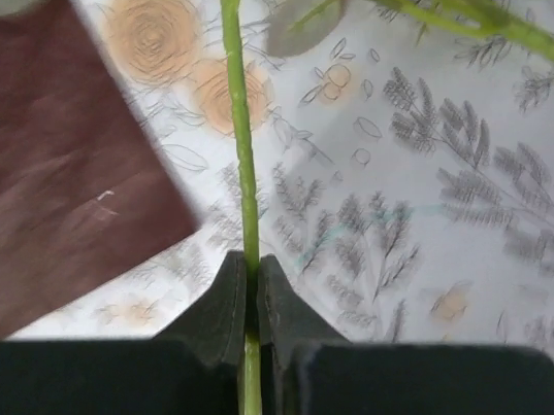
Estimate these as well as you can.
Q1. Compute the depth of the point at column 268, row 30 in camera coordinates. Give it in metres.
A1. 0.170

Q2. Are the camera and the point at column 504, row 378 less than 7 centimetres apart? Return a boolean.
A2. True

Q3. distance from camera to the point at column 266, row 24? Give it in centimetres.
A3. 16.9

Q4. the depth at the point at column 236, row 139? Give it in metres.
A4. 0.177

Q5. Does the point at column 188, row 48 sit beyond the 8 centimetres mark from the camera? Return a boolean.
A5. True

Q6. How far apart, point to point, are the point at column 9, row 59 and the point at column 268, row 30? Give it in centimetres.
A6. 10.9

